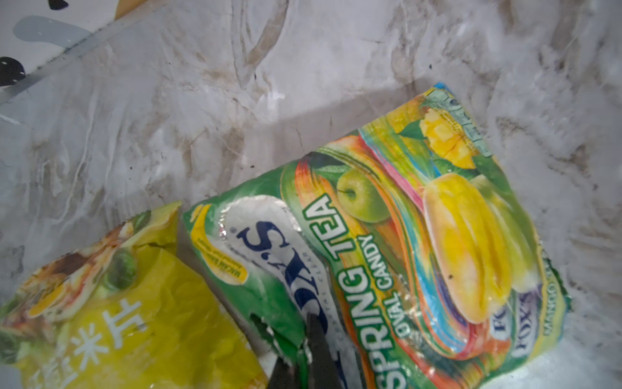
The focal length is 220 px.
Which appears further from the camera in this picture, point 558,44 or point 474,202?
point 558,44

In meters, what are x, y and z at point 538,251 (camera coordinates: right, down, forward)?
(0.090, 0.018, 0.085)

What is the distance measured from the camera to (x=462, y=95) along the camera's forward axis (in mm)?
119

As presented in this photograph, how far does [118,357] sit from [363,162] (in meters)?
0.132

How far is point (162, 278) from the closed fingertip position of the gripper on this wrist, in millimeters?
75

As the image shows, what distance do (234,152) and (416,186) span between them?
0.353ft

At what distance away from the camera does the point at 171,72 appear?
0.489 ft

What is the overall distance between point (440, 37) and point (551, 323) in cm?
13.7

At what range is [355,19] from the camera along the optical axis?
13.0cm

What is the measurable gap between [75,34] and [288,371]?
0.757 feet

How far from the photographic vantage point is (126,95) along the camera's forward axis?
154mm

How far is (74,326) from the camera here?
0.098m

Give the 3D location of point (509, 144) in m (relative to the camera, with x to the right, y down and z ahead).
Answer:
(0.107, -0.029, 0.115)

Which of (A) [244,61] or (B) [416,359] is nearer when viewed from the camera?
(B) [416,359]

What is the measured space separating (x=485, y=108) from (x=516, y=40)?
37mm

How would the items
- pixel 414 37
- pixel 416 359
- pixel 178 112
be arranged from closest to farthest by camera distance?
1. pixel 416 359
2. pixel 414 37
3. pixel 178 112

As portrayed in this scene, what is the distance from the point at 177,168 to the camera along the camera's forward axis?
146 mm

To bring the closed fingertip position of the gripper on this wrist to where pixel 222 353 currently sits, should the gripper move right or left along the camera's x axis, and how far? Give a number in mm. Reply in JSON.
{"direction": "left", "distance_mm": 44}

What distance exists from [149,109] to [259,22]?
92 mm

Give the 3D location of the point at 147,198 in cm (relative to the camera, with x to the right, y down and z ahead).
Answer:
(-10.9, -0.2, 14.9)

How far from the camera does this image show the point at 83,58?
0.529ft

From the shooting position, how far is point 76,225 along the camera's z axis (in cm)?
15.8

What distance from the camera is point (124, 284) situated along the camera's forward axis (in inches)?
3.99

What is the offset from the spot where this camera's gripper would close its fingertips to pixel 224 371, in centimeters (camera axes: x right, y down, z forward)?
(-4.1, 2.9, 1.4)

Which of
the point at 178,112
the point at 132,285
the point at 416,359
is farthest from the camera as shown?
the point at 178,112

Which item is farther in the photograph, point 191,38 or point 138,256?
point 191,38

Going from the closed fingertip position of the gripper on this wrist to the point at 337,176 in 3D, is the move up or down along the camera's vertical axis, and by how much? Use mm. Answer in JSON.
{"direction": "up", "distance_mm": 60}
